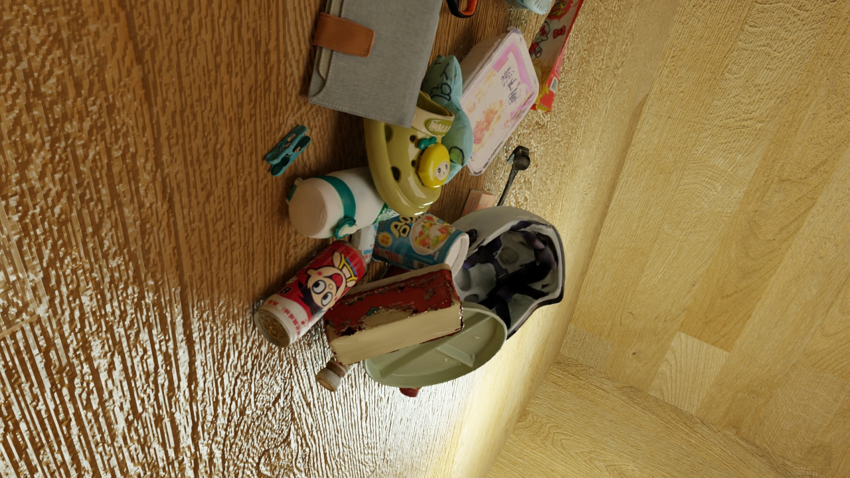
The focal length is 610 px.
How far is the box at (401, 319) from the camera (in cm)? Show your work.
Opposite edges: (326, 338), (459, 299)
True span ~ 17.1 cm
Apparent span = sqrt((459 - 326)**2 + (338 - 299)**2) = 139 px
Depth = focal length * true span / apparent span = 610 * 17.1 / 139 = 75.0 cm
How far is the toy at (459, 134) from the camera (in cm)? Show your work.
Opposite edges: (436, 56), (458, 172)
True span ~ 13.7 cm
Apparent span = sqrt((458 - 436)**2 + (172 - 56)**2) = 118 px
Depth = focal length * true span / apparent span = 610 * 13.7 / 118 = 70.8 cm
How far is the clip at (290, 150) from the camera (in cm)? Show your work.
Opposite edges: (307, 130), (270, 167)
True span ~ 4.9 cm
Apparent span = sqrt((307 - 270)**2 + (167 - 130)**2) = 52 px
Depth = focal length * true span / apparent span = 610 * 4.9 / 52 = 57.5 cm
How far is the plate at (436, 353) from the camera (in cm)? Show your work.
Opposite edges: (381, 384), (498, 317)
True span ~ 21.0 cm
Apparent span = sqrt((498 - 381)**2 + (384 - 317)**2) = 135 px
Depth = focal length * true span / apparent span = 610 * 21.0 / 135 = 94.9 cm
